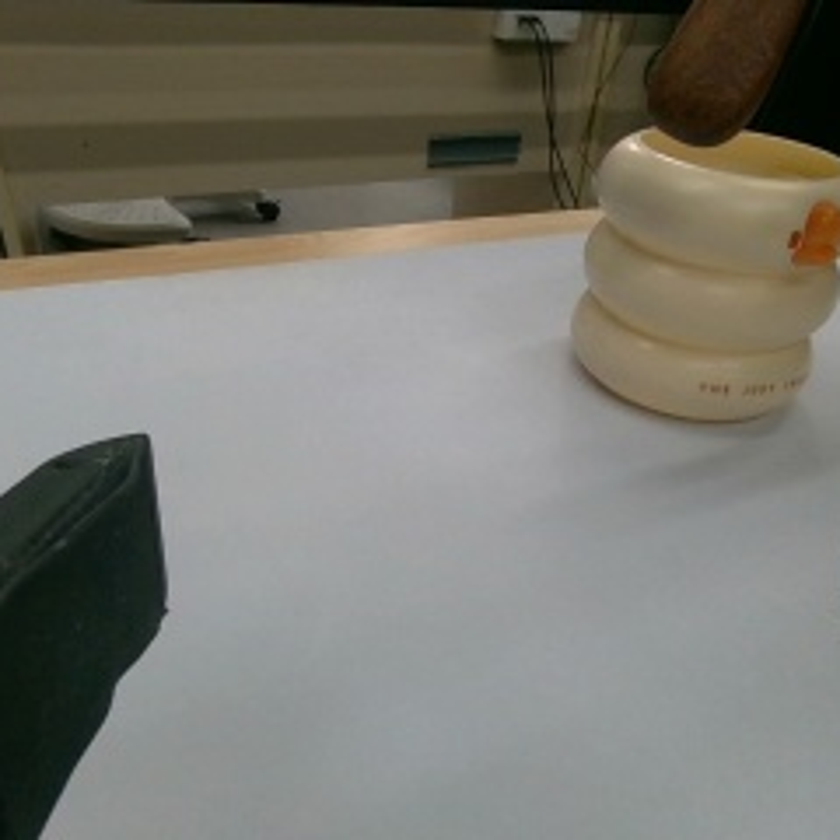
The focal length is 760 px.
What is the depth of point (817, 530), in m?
0.260
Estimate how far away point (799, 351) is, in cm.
30.5
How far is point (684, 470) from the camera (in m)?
0.285
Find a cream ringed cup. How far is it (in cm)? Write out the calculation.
Location: (719, 271)
Opposite edges: (587, 253), (839, 296)
Size in the image = sqrt((839 - 587)^2 + (296 - 253)^2) = 256 px
Real size ≈ 9.7 cm
Depth = focal length * real size / size in the image = 760 * 9.7 / 256 = 28.8 cm
